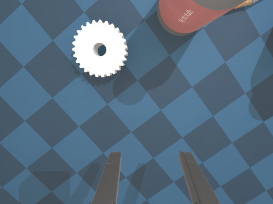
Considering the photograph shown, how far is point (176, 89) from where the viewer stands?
7.46 inches

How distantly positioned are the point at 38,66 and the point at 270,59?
0.867 ft

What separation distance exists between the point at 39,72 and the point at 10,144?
0.101 meters

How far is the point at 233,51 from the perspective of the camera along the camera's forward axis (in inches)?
7.12

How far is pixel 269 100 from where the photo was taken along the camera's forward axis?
193 mm

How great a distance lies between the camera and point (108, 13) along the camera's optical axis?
6.74 inches

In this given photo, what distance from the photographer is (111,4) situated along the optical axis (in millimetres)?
170

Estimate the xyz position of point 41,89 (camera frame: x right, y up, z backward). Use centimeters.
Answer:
(-11.1, 1.4, -18.8)

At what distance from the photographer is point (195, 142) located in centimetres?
20.4

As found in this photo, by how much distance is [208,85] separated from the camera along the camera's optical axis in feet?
0.619

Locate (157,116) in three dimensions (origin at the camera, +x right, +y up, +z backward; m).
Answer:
(0.026, -0.019, -0.196)

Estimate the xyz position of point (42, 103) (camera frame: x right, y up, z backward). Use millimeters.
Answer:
(-111, -2, -191)

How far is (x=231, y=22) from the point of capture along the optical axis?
0.572 ft

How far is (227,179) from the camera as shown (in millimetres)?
216

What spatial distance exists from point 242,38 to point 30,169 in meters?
0.302
